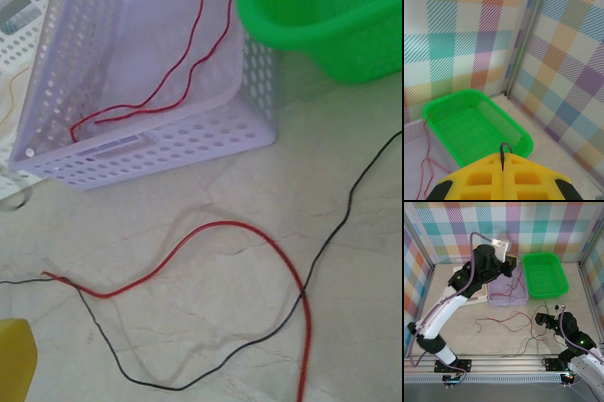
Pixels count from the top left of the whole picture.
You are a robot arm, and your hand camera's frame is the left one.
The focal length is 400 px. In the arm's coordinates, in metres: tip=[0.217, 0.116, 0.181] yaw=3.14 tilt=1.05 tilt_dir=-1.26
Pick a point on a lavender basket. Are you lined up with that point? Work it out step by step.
Lavender basket: pixel (159, 145)
Where the gripper would land if lowered straight down: (378, 380)
Gap right in the picture ≈ -0.131 m
Gap up in the picture ≈ 0.178 m
Picture right, in the arm's axes = (cos(yaw), sin(yaw)) = (cos(3.14), sin(3.14)) = (-1.000, 0.002)
Picture up, in the arm's axes = (-sin(yaw), cos(yaw)) = (-0.002, -1.000)
Move = gap right * picture right + gap up * picture up = -0.131 * (-1.000, 0.002) + 0.178 * (-0.002, -1.000) = (0.131, -0.178) m
Goal = tip + move = (0.217, 0.116) + (0.131, -0.178) = (0.348, -0.062) m
Length of the move = sqrt(0.131^2 + (-0.178)^2) = 0.221 m
Lined up (within 0.02 m)? 0.221 >= 0.02, so no
